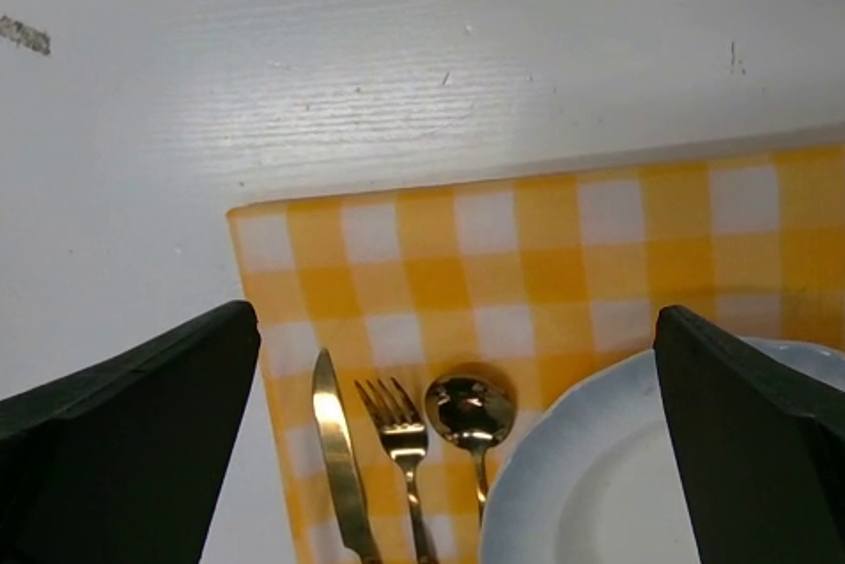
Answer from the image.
Ignoring sideways offset, the white plate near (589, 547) is ahead of the fingertips along the approach axis by 10 mm.
Compared with the fingertips, the white plate sits off to the side by 54 mm right.
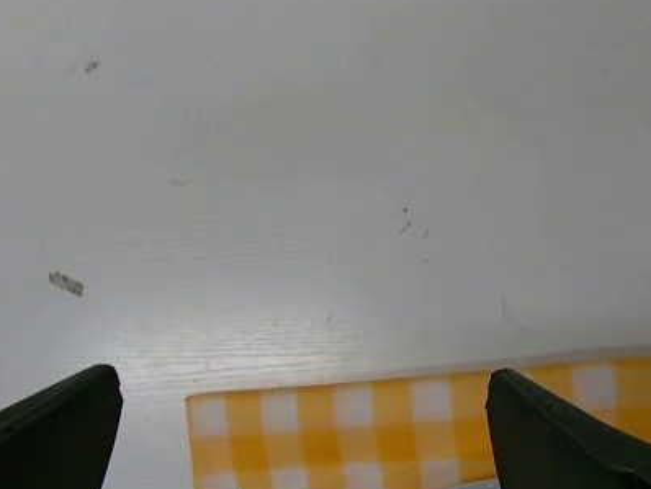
Ignoring sideways offset, the yellow checked placemat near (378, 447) is ahead of the fingertips along the approach axis by 115 mm.
Compared with the fingertips, the yellow checked placemat sits off to the side by 40 mm right.
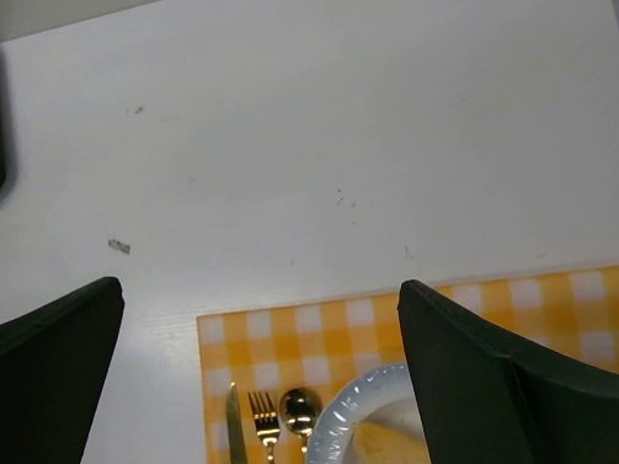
Ignoring sideways offset, the yellow checked placemat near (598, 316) is ahead of the fingertips along the approach axis by 127 mm.
Compared with the fingertips, the yellow checked placemat sits off to the side by 282 mm right.
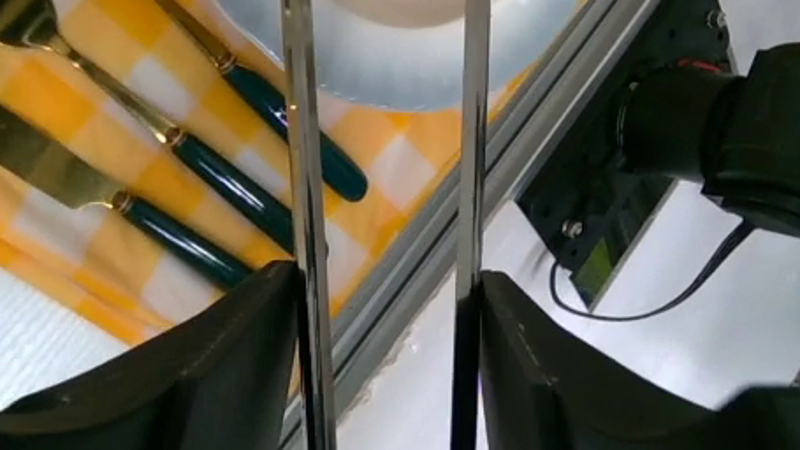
Ignoring sideways offset, the yellow checked placemat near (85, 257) is ahead of the fingertips along the approach axis by 54 mm.
Compared with the fingertips, the yellow checked placemat sits off to the side by 108 mm left.
